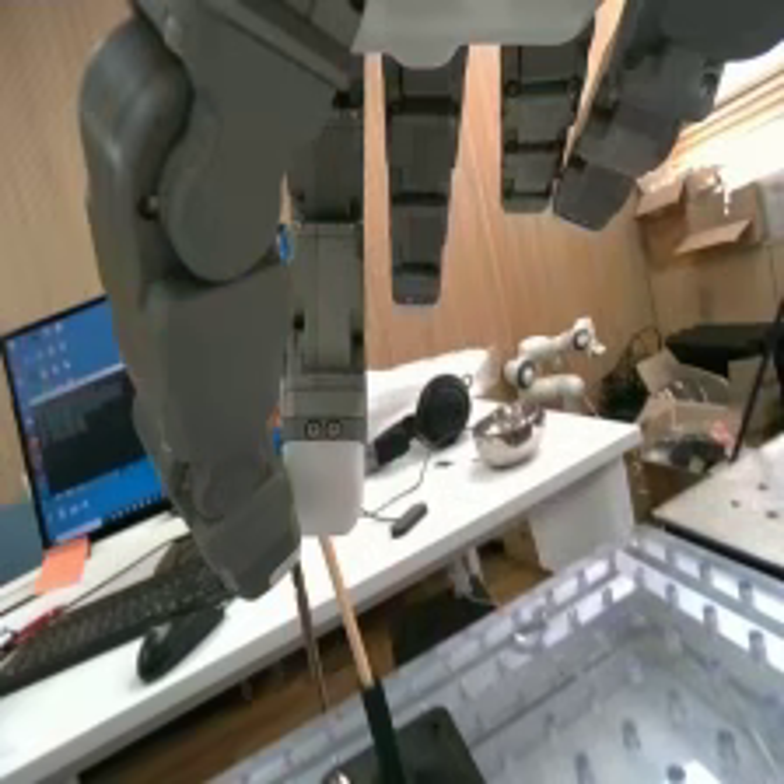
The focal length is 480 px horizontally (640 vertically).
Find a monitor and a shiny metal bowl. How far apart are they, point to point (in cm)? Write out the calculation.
Monitor: pixel (92, 470), depth: about 86.4 cm
Shiny metal bowl: pixel (509, 435), depth: about 70.5 cm
Difference across the image: about 72.0 cm
Depth difference = 86.4 - 70.5 = 15.9 cm
Straight-line distance = sqrt(difference across the image^2 + depth difference^2) = sqrt(72.0^2 + 15.9^2) = 73.7 cm
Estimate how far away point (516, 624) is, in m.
0.297
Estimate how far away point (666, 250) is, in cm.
296.1
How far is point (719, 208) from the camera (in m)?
2.637
